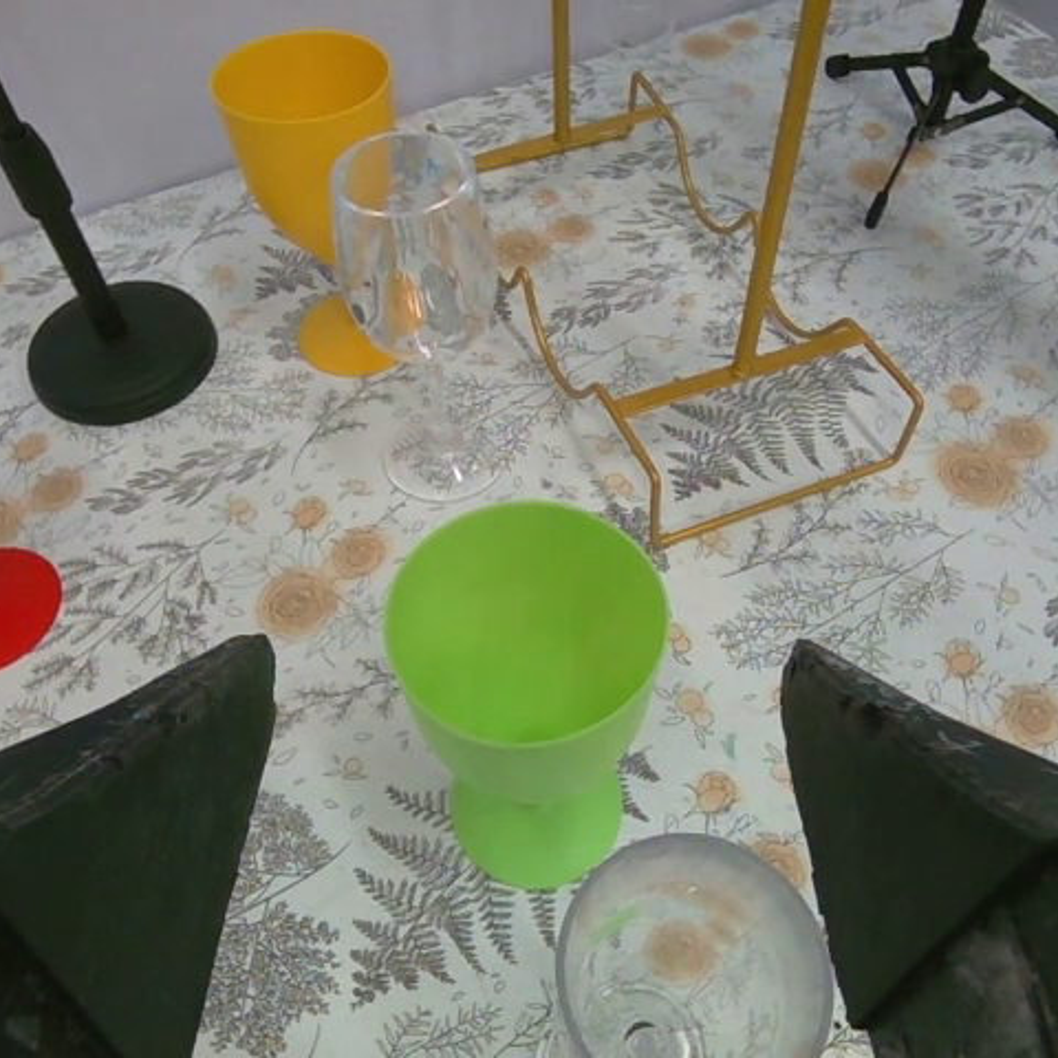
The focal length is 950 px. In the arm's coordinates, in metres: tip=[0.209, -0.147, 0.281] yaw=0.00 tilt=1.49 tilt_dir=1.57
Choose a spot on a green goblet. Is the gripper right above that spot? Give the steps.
Green goblet: pixel (525, 607)
Spot straight below the gripper: (538, 990)
Gap right in the image ≈ -0.003 m
Gap up in the image ≈ 0.103 m
Image right, in the arm's axes = (cos(yaw), sin(yaw)) = (cos(0.00), sin(0.00)) = (1.000, 0.000)
Image up, in the arm's axes = (-sin(yaw), cos(yaw)) = (0.000, 1.000)
Move = gap right · image right + gap up · image up = -0.003 · (1.000, 0.000) + 0.103 · (0.000, 1.000) = (-0.003, 0.103) m
New position = tip + move = (0.209, -0.147) + (-0.003, 0.103) = (0.206, -0.044) m
Distance to move = √((-0.003)² + 0.103²) = 0.103 m
Lined up (within 0.02 m)? 0.103 ≥ 0.02, so no
